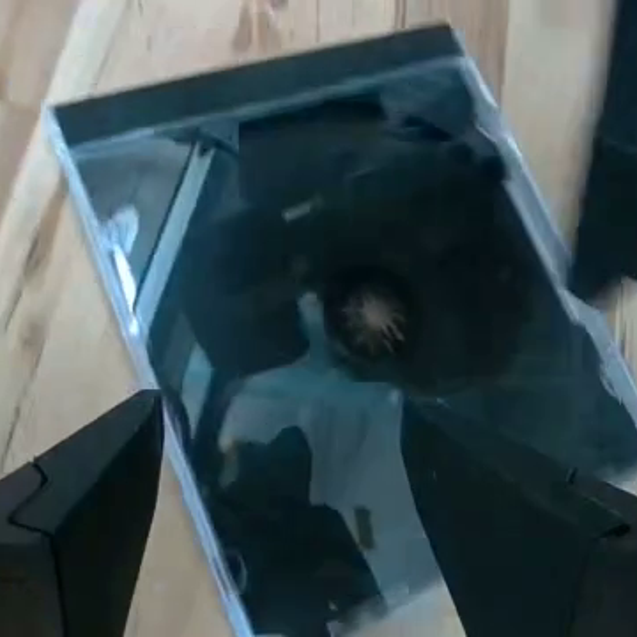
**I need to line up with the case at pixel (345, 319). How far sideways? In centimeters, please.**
Close to 1.7 cm right.

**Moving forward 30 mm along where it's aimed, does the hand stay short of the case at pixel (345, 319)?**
Yes

